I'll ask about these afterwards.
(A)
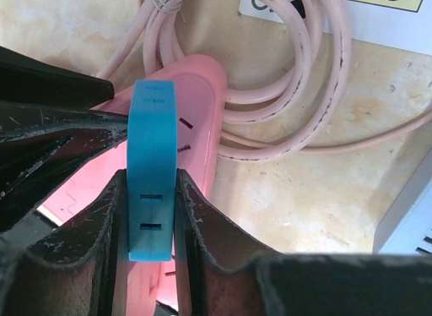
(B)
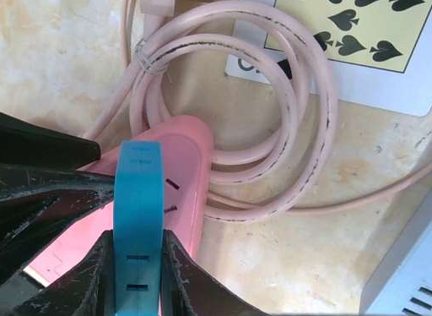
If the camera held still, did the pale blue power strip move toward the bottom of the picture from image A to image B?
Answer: yes
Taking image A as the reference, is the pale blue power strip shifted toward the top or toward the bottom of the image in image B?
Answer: toward the bottom
